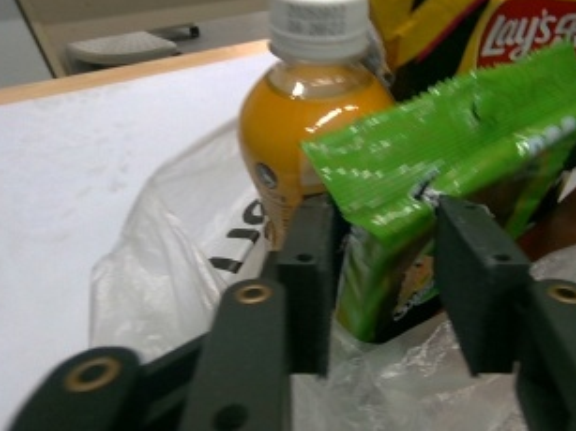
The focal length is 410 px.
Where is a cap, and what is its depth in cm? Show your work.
Location: (318, 10)
Edge pixels: (271, 21), (368, 21)
Size in pixels = 368 - 271 = 97 px
Real size ≈ 3.0 cm
Distance = focal length * real size / size in pixels = 410 * 3.0 / 97 = 12.7 cm
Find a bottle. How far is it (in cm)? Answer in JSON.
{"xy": [318, 90], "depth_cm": 13.2}
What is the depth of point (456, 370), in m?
0.191
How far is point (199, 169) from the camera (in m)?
0.323
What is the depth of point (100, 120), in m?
0.371
